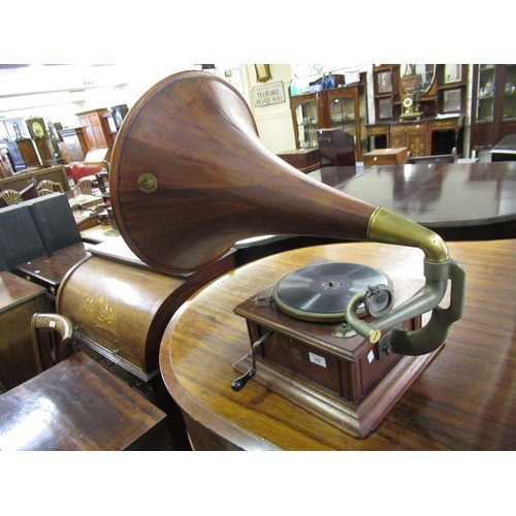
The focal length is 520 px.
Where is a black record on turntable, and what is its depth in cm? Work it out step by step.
Pixel: (325, 290)
Endpoints: (276, 301), (386, 276)
Size in the image = sqrt((386 - 276)^2 + (301 - 276)^2) = 113 px
Real size: about 25.5 cm
Distance = focal length * real size / size in the image = 520 * 25.5 / 113 = 117.3 cm
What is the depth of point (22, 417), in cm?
149.3
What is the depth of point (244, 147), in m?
1.04
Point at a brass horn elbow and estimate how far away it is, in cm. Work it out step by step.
Pixel: (406, 234)
Endpoints: (369, 219), (449, 255)
Size in the image = sqrt((449 - 369)^2 + (255 - 219)^2) = 88 px
Real size: about 15.7 cm
Distance = focal length * real size / size in the image = 520 * 15.7 / 88 = 92.8 cm
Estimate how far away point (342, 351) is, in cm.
99.6
